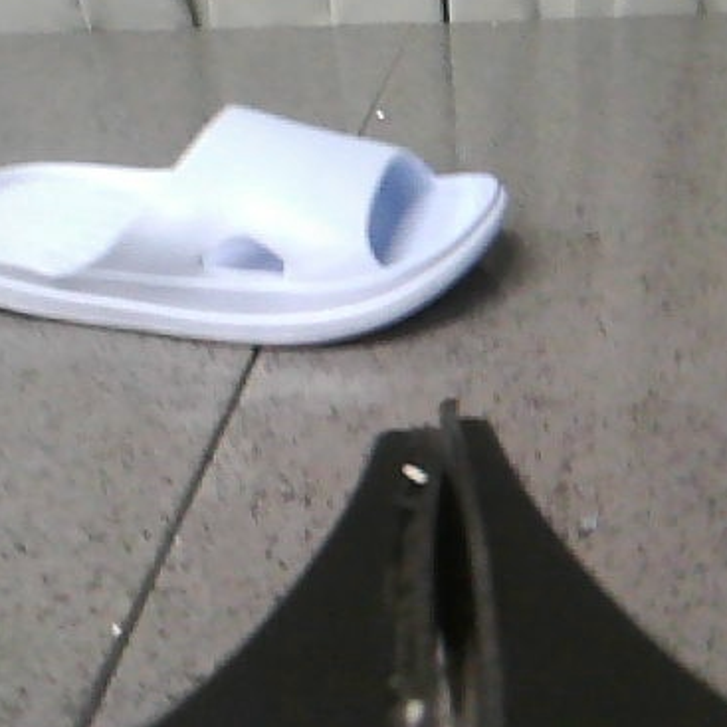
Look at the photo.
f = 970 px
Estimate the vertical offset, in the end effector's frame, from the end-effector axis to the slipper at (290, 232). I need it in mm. Down: 55 millimetres
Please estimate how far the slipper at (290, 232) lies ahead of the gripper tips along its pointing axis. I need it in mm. 240 millimetres
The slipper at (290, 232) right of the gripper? Nope
